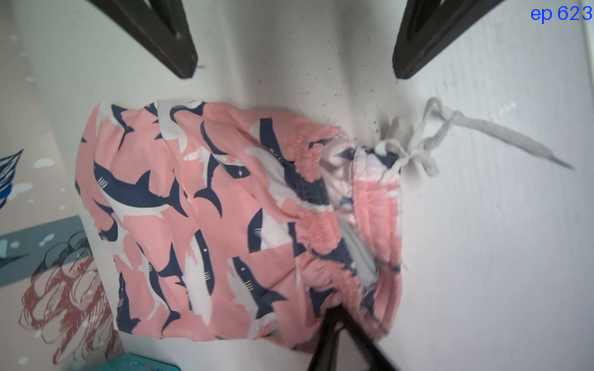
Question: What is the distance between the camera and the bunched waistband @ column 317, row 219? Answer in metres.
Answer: 0.155 m.

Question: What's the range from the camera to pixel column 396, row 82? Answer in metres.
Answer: 0.150 m.

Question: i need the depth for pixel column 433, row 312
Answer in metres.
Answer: 0.160 m.

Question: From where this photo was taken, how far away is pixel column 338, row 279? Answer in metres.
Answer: 0.168 m.

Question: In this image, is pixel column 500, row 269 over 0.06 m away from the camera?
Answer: Yes.

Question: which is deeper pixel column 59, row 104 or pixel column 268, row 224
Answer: Pixel column 59, row 104.

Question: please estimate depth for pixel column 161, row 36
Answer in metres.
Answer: 0.072 m.

